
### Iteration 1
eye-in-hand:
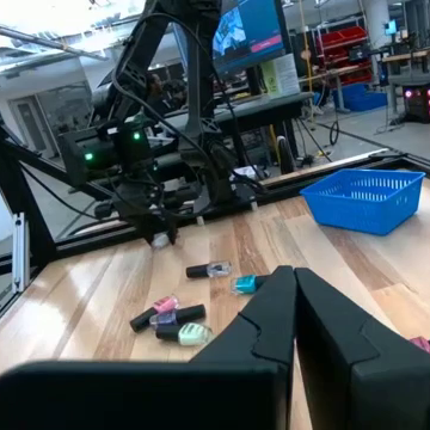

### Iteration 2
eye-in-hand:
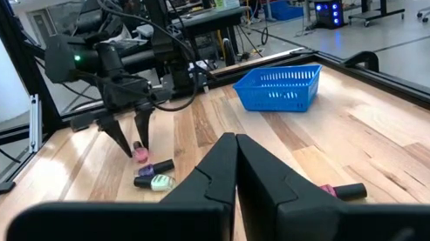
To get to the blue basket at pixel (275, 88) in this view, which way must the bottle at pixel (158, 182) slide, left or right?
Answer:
right
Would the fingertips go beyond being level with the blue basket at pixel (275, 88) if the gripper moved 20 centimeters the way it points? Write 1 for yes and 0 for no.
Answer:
0
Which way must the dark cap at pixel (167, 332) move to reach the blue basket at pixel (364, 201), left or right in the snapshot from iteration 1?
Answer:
right
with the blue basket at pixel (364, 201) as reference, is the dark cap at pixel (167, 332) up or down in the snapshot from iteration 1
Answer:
down
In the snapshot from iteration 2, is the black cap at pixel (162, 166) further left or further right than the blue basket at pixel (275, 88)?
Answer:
left
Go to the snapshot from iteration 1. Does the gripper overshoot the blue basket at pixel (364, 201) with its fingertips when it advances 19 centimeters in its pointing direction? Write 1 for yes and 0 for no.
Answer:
0
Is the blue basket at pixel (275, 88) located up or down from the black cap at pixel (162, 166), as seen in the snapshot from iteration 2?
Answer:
up
